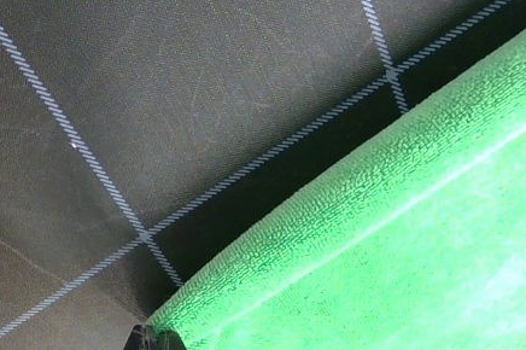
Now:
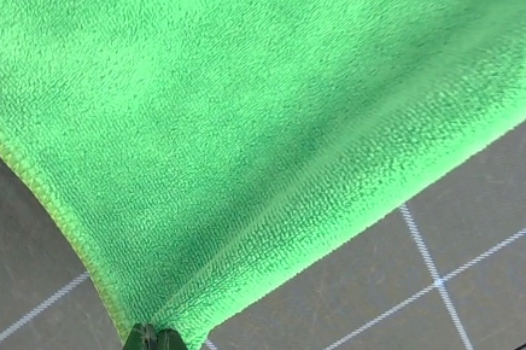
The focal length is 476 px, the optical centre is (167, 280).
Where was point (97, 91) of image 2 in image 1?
out of view
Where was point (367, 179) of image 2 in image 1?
moved
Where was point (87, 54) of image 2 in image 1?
out of view
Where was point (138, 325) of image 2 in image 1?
on the gripper
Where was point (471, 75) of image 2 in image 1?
out of view
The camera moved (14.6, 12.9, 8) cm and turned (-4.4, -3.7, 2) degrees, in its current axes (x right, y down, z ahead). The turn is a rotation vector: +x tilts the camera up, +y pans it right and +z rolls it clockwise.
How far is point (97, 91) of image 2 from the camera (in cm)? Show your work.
In image 1: out of view, so can't triangulate
Depth: about 14.8 cm
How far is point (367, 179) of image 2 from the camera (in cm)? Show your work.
In image 1: it moved, so can't triangulate
Depth: about 13.6 cm
